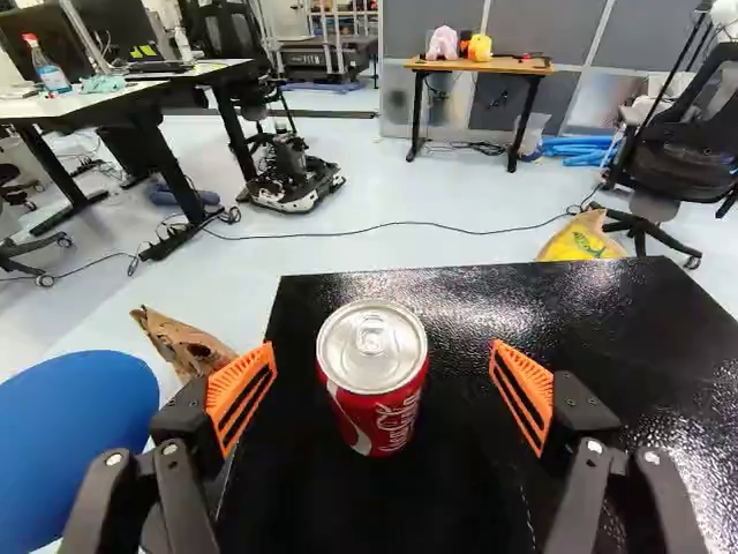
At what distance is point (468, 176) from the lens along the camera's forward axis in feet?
7.50

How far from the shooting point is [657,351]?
9.60 inches

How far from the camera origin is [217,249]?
1.66 meters

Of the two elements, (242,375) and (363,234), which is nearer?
(242,375)

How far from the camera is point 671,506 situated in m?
0.08

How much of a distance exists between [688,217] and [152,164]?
4.27m

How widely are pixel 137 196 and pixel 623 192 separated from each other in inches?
148.53

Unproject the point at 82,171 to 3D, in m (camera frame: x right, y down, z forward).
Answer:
(-2.826, -1.109, 2.529)

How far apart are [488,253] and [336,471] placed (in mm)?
1589

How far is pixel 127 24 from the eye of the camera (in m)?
1.25

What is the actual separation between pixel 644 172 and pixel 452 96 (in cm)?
176.2

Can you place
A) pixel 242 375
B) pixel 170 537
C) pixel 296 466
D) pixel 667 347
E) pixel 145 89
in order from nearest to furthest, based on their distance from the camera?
pixel 170 537, pixel 242 375, pixel 296 466, pixel 667 347, pixel 145 89

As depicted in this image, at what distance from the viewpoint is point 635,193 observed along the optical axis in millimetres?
1476

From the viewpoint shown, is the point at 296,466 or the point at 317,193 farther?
the point at 317,193

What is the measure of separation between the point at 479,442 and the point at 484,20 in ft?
9.93

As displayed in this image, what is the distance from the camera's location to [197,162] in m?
2.61

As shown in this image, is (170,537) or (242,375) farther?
(242,375)

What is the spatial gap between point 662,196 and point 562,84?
1.57m

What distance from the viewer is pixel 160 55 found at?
1.39 metres

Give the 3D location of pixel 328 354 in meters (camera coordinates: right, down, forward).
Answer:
(-0.026, 0.033, 0.138)

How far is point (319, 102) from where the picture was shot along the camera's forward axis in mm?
3864

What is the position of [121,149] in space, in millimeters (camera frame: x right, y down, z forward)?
(-2161, -1160, 2250)

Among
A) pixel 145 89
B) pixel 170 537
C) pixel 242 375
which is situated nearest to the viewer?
pixel 170 537
